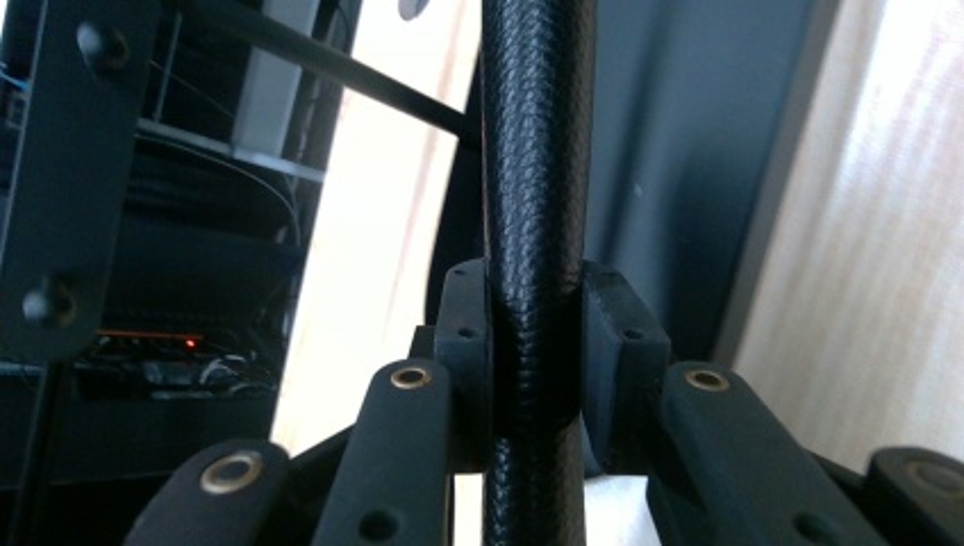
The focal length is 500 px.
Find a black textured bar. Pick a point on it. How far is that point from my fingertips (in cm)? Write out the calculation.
Where the fingertips would meet: pixel (524, 306), depth ≈ 11.4 cm
Black textured bar: pixel (537, 30), depth ≈ 8.9 cm
Forward = object depth - fingertip depth = 8.9 - 11.4 = -2.5 cm
Right of the fingertips ≈ 0.0 cm
Down from the fingertips ≈ -5.1 cm
Straight-line distance = √(forward² + right² + down²) = √((-2.5)² + 0.0² + (-5.1)²) = 5.7 cm
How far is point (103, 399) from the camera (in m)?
1.321
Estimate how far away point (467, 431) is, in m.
0.080
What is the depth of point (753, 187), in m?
0.186
